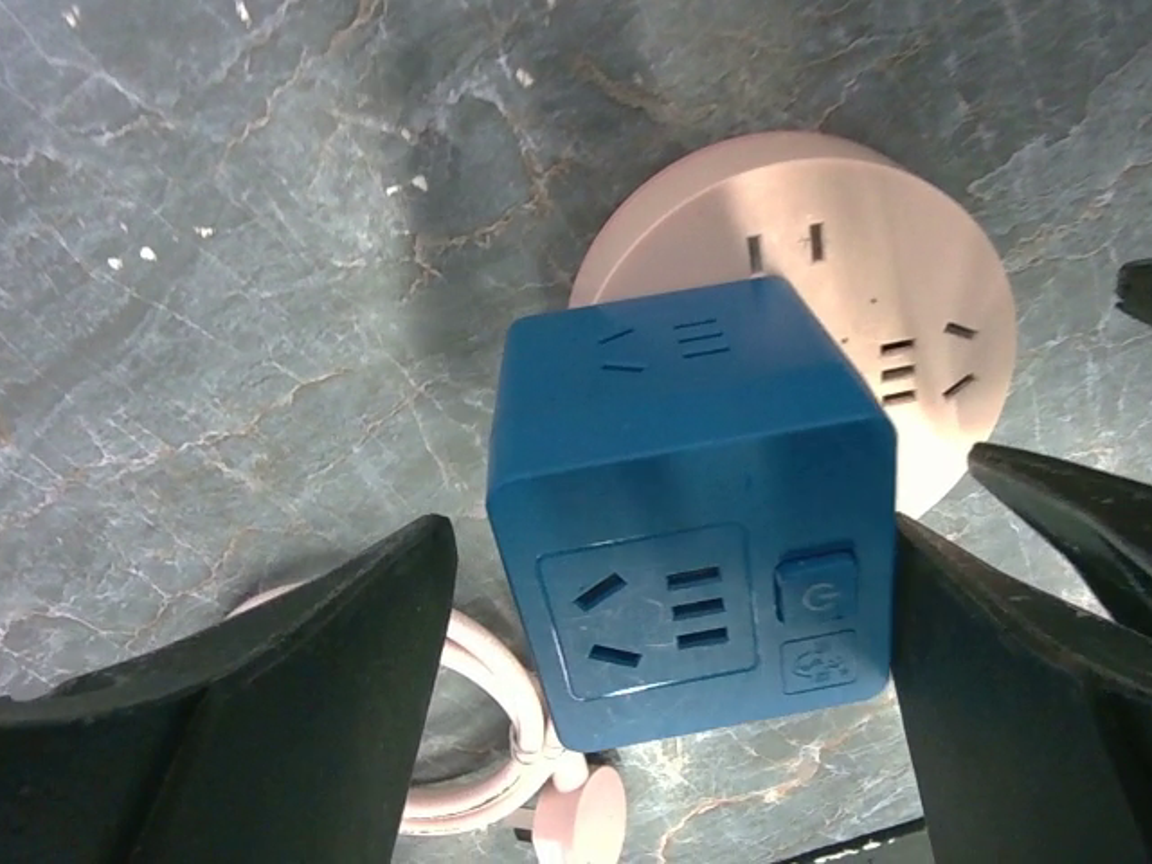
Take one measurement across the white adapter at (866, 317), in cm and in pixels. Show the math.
True size ≈ 9.4 cm
Edge pixels: (650, 182), (1002, 402)
Apparent size = √((1002 - 650)² + (402 - 182)²) = 415 px
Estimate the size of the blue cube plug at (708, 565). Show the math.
True size ≈ 7.7 cm
Edge pixels: (658, 296), (738, 723)
Apparent size = √((738 - 658)² + (723 - 296)²) = 434 px
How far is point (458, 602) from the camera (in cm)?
22.5
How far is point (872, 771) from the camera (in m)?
0.29
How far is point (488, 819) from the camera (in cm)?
25.2
